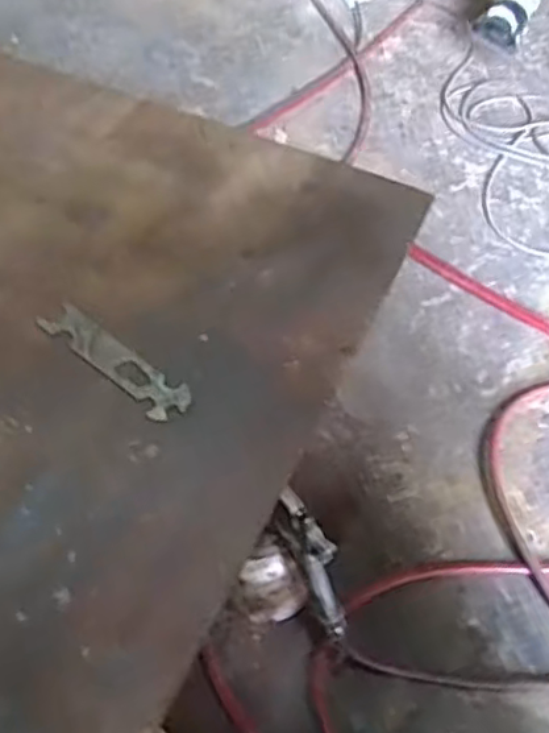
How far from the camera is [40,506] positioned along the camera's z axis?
0.51 metres

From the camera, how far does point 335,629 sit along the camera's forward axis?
0.79m

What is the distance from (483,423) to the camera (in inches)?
41.72

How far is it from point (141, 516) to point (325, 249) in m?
0.28

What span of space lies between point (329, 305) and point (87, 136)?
30.3cm

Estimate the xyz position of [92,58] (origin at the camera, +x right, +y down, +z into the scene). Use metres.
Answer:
(-0.363, -0.622, 1.576)

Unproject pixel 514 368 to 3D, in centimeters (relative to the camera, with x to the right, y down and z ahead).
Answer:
(35.5, 0.3, 112.1)

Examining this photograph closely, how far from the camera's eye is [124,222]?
0.68m

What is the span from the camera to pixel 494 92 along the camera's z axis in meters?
1.56

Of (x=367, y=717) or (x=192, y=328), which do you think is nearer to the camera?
(x=192, y=328)

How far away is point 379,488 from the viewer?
993 millimetres

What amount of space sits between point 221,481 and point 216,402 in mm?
64

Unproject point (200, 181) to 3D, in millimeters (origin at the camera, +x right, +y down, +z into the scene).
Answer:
(-66, -170, 712)

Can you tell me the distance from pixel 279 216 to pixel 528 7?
1240mm

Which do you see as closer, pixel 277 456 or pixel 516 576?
pixel 277 456

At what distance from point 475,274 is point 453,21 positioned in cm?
83.5

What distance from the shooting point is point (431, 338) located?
1.15m

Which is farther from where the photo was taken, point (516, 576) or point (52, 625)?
point (516, 576)

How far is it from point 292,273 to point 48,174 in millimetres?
247

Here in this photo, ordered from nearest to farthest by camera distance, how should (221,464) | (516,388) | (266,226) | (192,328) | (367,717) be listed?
(221,464) → (192,328) → (266,226) → (367,717) → (516,388)

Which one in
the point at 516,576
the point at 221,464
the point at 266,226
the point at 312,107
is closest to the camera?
the point at 221,464

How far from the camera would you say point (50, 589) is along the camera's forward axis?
0.48 meters

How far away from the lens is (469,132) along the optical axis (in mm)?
1480
